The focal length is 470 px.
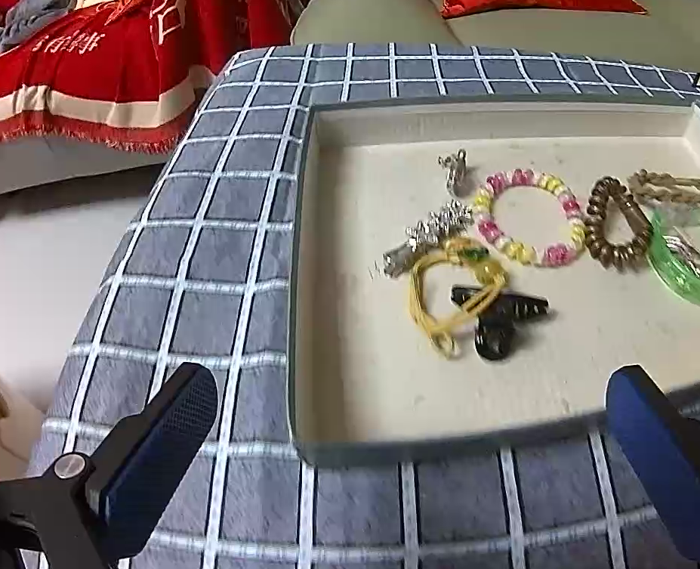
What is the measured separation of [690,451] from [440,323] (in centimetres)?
13.4

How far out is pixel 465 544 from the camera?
0.149 m

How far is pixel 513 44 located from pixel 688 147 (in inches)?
16.78

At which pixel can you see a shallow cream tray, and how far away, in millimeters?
(328, 396), 190 millimeters

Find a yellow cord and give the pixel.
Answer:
(448,298)

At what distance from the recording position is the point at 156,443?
0.276 feet

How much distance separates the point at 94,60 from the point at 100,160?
251 millimetres

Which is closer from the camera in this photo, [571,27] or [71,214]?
[571,27]

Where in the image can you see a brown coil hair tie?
(612,226)

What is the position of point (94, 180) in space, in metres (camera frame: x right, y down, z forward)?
(-0.773, -0.285, 1.221)

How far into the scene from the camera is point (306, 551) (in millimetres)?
154

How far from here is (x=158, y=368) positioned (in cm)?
20.9

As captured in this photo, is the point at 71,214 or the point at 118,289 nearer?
the point at 118,289

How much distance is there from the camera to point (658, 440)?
0.076 meters

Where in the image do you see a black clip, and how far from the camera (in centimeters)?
[498, 316], 18.6 centimeters

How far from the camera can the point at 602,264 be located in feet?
0.703

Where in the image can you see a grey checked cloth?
(404, 547)

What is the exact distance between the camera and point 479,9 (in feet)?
2.312

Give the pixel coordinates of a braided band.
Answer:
(676, 187)

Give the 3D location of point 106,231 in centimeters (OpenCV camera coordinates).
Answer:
(-63.7, -11.9, 108.8)

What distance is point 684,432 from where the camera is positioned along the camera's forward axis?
0.234 ft

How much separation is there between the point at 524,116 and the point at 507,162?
1.56 inches
